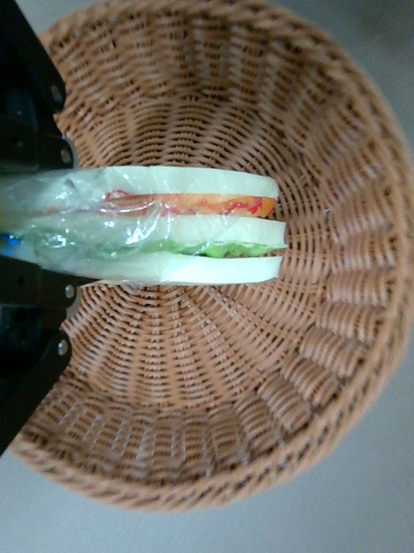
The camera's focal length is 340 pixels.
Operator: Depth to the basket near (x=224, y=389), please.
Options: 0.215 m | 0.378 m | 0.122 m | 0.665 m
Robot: 0.215 m
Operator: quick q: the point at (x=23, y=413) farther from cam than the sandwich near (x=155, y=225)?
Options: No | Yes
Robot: No
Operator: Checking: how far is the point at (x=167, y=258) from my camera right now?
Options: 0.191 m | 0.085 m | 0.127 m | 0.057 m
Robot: 0.127 m
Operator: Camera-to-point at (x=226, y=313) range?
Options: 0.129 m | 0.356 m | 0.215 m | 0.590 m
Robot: 0.215 m
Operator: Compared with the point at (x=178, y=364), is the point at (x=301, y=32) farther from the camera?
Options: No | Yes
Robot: No
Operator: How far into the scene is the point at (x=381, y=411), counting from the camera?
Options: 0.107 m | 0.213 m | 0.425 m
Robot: 0.213 m
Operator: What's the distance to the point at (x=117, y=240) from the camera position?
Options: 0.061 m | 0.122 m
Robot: 0.122 m
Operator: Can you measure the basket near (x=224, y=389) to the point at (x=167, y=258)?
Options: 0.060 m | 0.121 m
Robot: 0.121 m
